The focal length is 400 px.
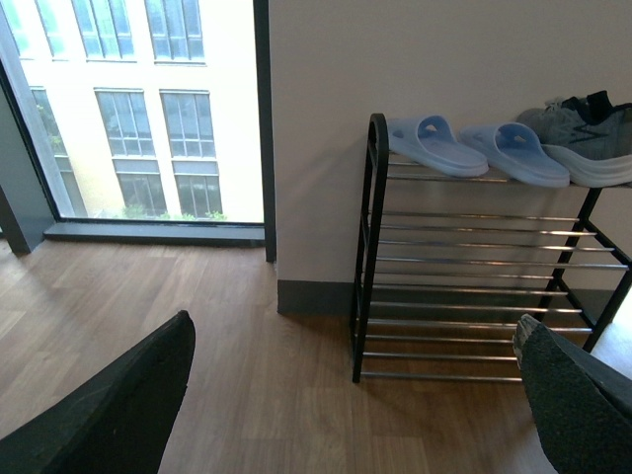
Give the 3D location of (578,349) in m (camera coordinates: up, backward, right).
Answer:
(-0.023, -0.083, 0.056)

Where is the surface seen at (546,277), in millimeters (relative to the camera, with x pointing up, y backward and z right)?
(-85, -948, 561)

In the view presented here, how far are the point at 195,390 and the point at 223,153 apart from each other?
84.4cm

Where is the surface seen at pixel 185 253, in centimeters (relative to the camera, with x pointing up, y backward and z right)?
(-3.4, -126.2, -41.6)

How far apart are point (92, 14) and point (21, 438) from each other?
1.442 metres

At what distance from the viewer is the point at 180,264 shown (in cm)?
122.0

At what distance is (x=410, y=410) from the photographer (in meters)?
0.799

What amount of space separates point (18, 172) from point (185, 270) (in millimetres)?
652

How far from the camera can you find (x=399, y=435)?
0.752m

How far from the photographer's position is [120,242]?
52.53 inches

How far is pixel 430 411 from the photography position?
2.612 ft

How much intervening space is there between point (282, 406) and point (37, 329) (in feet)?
2.263

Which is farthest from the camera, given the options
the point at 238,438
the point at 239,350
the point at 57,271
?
the point at 57,271

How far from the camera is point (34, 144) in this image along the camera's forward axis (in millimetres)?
1290

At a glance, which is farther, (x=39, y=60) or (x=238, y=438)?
(x=39, y=60)

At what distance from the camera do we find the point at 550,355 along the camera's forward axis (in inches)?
3.36

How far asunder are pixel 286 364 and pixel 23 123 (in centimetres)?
115.8

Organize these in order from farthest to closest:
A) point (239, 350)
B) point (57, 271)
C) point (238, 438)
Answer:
point (57, 271), point (239, 350), point (238, 438)

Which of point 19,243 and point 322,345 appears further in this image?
point 19,243

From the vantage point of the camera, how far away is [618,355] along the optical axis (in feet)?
2.796

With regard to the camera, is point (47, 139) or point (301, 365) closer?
point (301, 365)

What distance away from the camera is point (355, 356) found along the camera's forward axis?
0.805 metres

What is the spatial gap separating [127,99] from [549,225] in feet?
4.239
